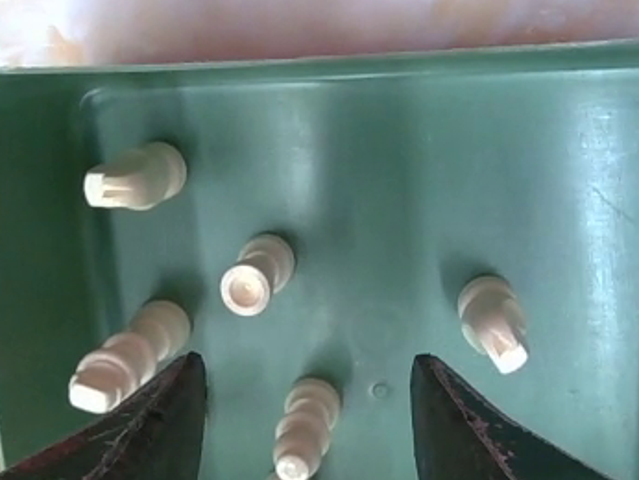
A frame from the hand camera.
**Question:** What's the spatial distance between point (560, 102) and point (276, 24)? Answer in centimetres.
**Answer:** 8.0 centimetres

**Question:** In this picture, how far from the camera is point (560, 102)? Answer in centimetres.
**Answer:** 19.5 centimetres

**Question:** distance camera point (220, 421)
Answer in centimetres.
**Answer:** 23.0 centimetres

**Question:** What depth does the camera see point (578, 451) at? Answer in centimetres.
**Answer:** 21.6 centimetres

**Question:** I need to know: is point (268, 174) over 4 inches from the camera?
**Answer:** yes

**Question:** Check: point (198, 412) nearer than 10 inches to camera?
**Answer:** yes

